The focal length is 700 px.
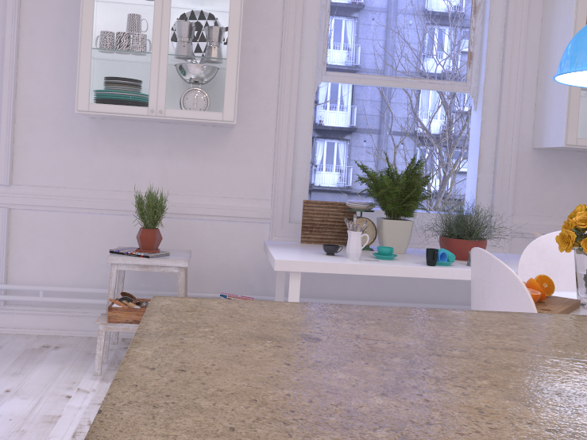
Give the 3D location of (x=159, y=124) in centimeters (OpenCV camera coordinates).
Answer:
(-77, -55, 400)

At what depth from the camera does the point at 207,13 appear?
3.59m

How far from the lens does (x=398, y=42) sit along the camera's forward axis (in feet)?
14.0

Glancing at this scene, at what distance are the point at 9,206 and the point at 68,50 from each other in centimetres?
94

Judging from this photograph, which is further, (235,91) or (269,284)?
(269,284)

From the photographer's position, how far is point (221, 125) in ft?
13.0

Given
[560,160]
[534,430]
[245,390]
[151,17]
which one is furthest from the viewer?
[560,160]

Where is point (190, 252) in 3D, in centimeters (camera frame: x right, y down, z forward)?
(-55, 18, 378)

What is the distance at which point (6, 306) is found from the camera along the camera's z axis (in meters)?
3.99

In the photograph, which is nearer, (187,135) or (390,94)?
(187,135)

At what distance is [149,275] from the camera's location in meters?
4.07

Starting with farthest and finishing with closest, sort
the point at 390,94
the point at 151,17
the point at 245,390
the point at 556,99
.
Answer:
1. the point at 390,94
2. the point at 556,99
3. the point at 151,17
4. the point at 245,390

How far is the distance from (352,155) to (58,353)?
4.52 metres

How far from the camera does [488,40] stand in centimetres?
420

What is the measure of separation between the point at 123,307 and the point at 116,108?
3.39 ft

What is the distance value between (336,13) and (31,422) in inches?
111

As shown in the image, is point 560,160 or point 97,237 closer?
point 97,237

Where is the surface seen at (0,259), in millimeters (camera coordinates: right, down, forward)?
(-1646, 220, 3950)

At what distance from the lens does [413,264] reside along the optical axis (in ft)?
10.7

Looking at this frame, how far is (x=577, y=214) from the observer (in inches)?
92.2

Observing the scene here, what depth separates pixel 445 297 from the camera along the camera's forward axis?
4270mm

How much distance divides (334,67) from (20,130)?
73.0 inches

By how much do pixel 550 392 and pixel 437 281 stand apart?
3654mm
